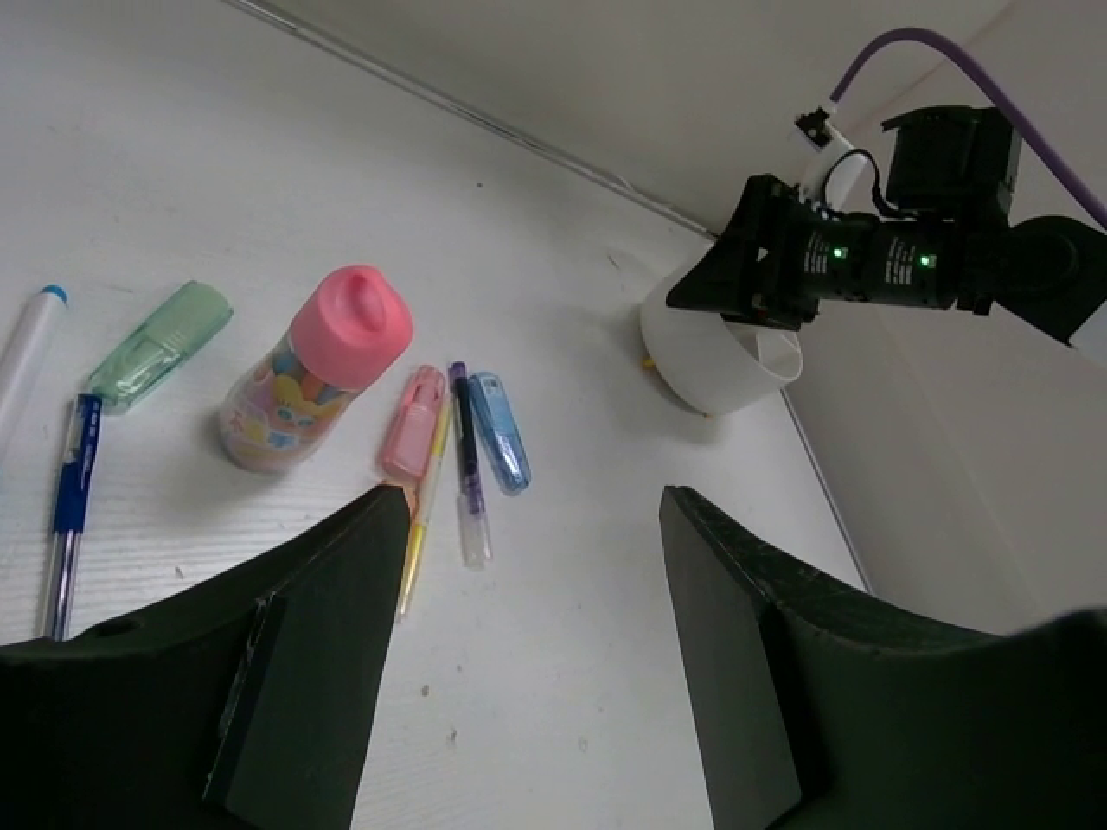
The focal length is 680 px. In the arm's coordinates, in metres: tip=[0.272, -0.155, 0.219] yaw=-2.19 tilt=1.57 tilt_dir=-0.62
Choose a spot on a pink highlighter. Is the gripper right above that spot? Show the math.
Pink highlighter: at (405, 453)
Spot straight below the gripper: (217, 711)
Offset right in the image ≈ 0.055 m
Offset up in the image ≈ 0.150 m
Image right, in the arm's axes = (cos(yaw), sin(yaw)) = (cos(-2.19), sin(-2.19)) = (-0.580, -0.814)
Image up, in the arm's axes = (-sin(yaw), cos(yaw)) = (0.814, -0.580)
Move = offset right × image right + offset up × image up = 0.055 × (-0.580, -0.814) + 0.150 × (0.814, -0.580) = (0.090, -0.132) m
Target = tip + move = (0.272, -0.155) + (0.090, -0.132) = (0.362, -0.287) m
Distance to move = √(0.090² + (-0.132)²) = 0.160 m
Lined up (within 0.02 m)? 0.160 ≥ 0.02, so no
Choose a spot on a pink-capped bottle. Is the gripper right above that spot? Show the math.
Pink-capped bottle: at (351, 327)
Spot straight below the gripper: (217, 711)
Offset right in the image ≈ -0.024 m (measured parallel to the ground, though from here the point appears right of the landing spot)
Offset up in the image ≈ 0.111 m
Image right, in the arm's axes = (cos(yaw), sin(yaw)) = (cos(-2.19), sin(-2.19)) = (-0.580, -0.814)
Image up, in the arm's axes = (-sin(yaw), cos(yaw)) = (0.814, -0.580)
Move = offset right × image right + offset up × image up = -0.024 × (-0.580, -0.814) + 0.111 × (0.814, -0.580) = (0.104, -0.045) m
Target = tip + move = (0.272, -0.155) + (0.104, -0.045) = (0.376, -0.200) m
Distance to move = √(0.104² + (-0.045)²) = 0.113 m
Lined up (within 0.02 m)? 0.113 ≥ 0.02, so no
